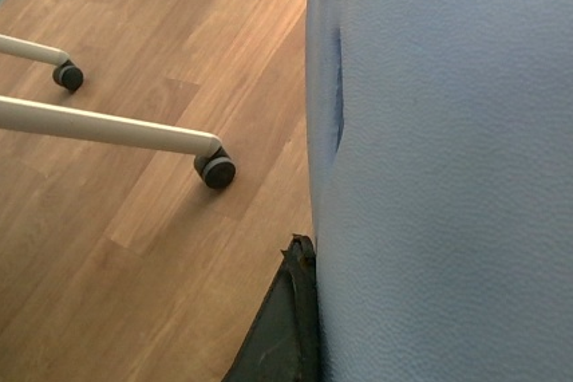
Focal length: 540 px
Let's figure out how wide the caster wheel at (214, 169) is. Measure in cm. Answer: 4.5 cm.
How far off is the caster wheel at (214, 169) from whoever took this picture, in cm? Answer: 71.9 cm.
